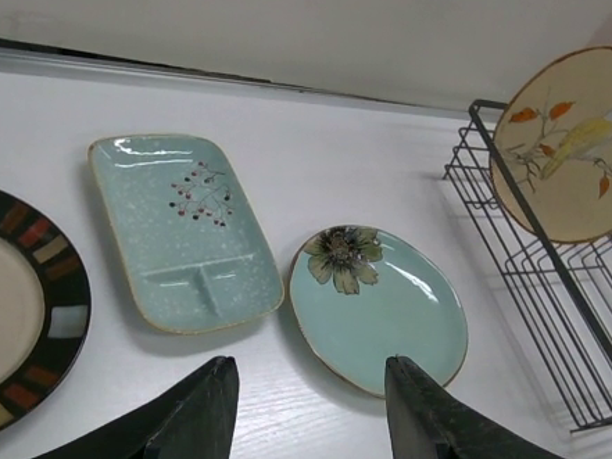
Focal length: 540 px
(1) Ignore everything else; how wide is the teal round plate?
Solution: 192 millimeters
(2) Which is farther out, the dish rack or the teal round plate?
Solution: the dish rack
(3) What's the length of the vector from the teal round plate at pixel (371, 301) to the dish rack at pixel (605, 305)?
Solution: 381 millimeters
